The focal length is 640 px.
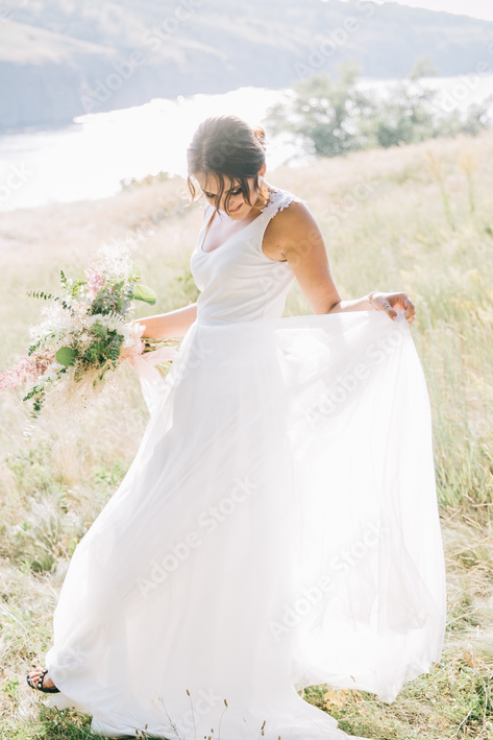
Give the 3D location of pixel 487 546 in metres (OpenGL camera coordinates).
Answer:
(1.16, -0.85, -3.05)

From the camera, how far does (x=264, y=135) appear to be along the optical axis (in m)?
2.32

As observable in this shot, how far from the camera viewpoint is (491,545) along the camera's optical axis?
9.92 ft

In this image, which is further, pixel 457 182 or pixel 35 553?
pixel 457 182

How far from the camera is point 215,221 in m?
2.57

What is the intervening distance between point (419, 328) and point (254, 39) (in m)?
78.1

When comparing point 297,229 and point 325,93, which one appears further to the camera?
point 325,93

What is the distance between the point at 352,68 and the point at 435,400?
36.4 m

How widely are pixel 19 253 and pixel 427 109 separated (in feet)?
90.0

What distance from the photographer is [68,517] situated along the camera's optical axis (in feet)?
11.9

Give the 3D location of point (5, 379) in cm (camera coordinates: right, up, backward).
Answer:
(-96, -4, -252)

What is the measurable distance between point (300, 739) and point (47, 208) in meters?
35.2

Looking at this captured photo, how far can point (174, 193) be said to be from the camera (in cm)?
2276

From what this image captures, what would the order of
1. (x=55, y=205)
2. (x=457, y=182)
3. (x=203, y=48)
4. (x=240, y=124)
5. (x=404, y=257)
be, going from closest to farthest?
(x=240, y=124) → (x=404, y=257) → (x=457, y=182) → (x=55, y=205) → (x=203, y=48)

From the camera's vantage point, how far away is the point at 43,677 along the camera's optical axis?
2.39 metres

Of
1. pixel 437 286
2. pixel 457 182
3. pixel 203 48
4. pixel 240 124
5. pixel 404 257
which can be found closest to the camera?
pixel 240 124

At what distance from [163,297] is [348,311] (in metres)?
5.25

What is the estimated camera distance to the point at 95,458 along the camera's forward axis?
423cm

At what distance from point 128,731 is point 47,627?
0.86m

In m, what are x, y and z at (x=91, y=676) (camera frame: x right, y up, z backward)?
(-0.58, -1.13, -2.30)

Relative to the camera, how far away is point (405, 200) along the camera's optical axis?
10446 millimetres

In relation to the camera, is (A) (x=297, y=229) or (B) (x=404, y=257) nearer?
(A) (x=297, y=229)

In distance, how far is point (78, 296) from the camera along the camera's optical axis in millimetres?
2548
